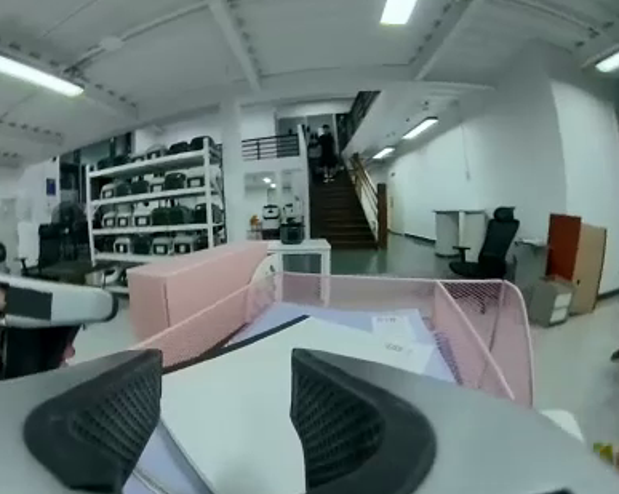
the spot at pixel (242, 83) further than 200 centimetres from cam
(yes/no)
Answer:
Yes.
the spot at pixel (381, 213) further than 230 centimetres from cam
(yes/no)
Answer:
Yes.
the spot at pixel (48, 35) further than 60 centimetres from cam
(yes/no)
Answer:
Yes.
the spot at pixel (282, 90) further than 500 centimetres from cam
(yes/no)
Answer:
No.
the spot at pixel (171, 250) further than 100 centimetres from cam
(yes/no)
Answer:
Yes.
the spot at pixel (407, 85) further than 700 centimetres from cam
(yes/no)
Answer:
No.
